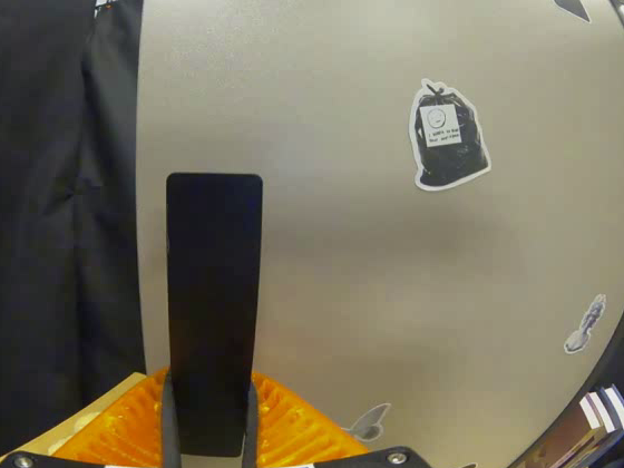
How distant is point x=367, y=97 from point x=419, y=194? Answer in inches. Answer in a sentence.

The real-world distance between point x=419, y=194 and point x=367, y=97 is approximately 2.4 in.

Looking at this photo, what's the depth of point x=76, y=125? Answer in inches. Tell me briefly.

Along the camera's viewing axis, point x=76, y=125 is 38.3 in out.

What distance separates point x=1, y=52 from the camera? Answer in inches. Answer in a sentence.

From the look of it, point x=1, y=52 is 26.0 in from the camera.

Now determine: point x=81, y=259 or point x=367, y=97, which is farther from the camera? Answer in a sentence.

Of the two, point x=81, y=259 and point x=367, y=97, the farther is point x=81, y=259.

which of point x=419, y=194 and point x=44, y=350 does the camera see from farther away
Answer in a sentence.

When point x=419, y=194 and point x=44, y=350 are compared by camera distance, the farther is point x=44, y=350.

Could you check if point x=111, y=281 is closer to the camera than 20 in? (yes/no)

No

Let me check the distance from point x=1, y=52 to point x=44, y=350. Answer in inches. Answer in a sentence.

A straight line from point x=1, y=52 to point x=44, y=350 would be 43.6 in long.

